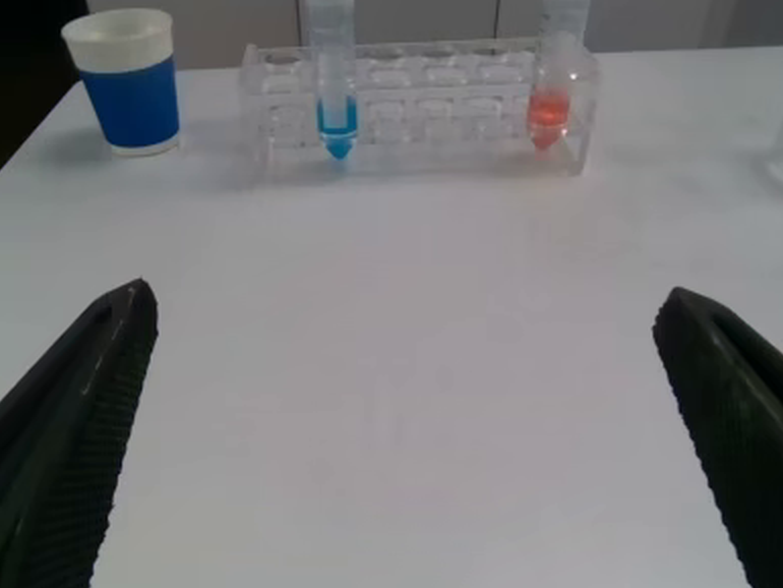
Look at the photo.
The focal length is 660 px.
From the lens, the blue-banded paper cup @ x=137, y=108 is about four hundred eighty millimetres away.
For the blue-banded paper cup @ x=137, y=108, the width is sixty-one millimetres.
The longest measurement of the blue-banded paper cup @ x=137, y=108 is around one hundred five millimetres.
